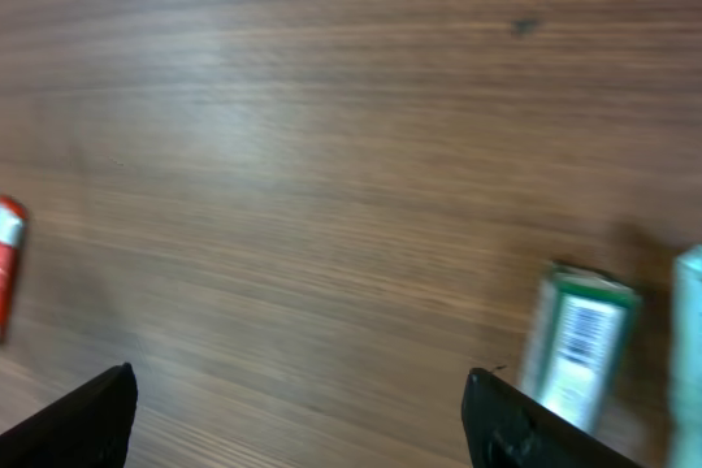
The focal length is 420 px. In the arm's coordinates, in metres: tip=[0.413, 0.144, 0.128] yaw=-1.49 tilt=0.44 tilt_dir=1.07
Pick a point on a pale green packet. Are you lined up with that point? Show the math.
Pale green packet: pixel (694, 385)
Going straight down, the gripper lands at: (396, 253)
Offset right in the picture ≈ 0.117 m
Offset up in the picture ≈ -0.033 m
Picture right, in the arm's axes = (cos(yaw), sin(yaw)) = (cos(-1.49), sin(-1.49)) = (0.081, -0.997)
Picture up, in the arm's axes = (-sin(yaw), cos(yaw)) = (0.997, 0.081)
Move = offset right × picture right + offset up × picture up = 0.117 × (0.081, -0.997) + (-0.033) × (0.997, 0.081) = (-0.023, -0.119) m
Target = tip + move = (0.413, 0.144) + (-0.023, -0.119) = (0.390, 0.025) m
Length of the move = √((-0.023)² + (-0.119)²) = 0.121 m
Lined up (within 0.02 m)? 0.121 ≥ 0.02, so no
